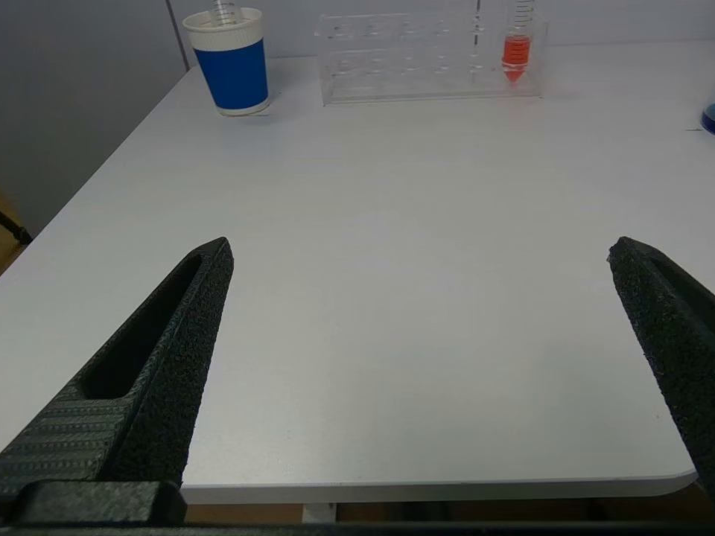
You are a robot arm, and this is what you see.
<question>Depth check: is the surface at <638, 153> in front of the surface at <335, 291> from the camera's point of view? Return a boolean.</question>
<answer>false</answer>
<question>So how far away from us is the blue-and-white cup seen at <234, 62> in this picture? No need to be exact. Write numbers in words.</question>
<answer>four hundred ninety-four millimetres</answer>
<question>For the surface at <233, 373> and the surface at <252, 176>, which is farther from the camera?</question>
<answer>the surface at <252, 176></answer>
<question>I want to know how far the surface at <167, 243> is from the camera. No need to be exact. Write numbers in words.</question>
<answer>three hundred seventy millimetres</answer>
<question>Where along the depth axis is the surface at <634, 414>, counting from the camera? No need to be exact. Write numbers in words.</question>
<answer>two hundred twenty-five millimetres</answer>
